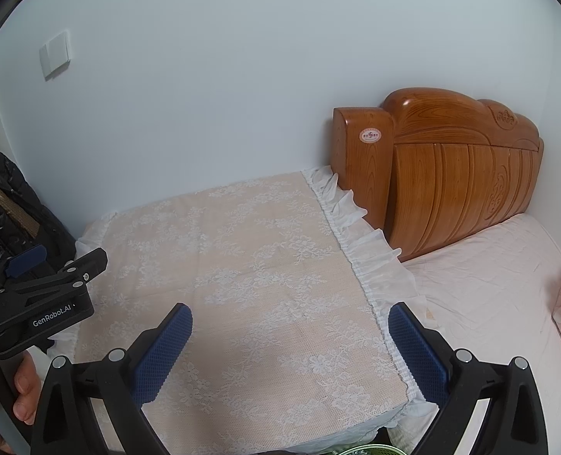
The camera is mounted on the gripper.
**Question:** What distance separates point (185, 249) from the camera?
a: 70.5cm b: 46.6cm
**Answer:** b

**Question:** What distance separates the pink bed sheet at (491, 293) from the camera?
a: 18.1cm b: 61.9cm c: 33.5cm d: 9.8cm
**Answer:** b

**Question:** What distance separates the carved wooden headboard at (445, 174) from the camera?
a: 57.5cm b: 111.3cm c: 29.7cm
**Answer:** a

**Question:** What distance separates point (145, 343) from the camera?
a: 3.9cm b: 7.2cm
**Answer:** b

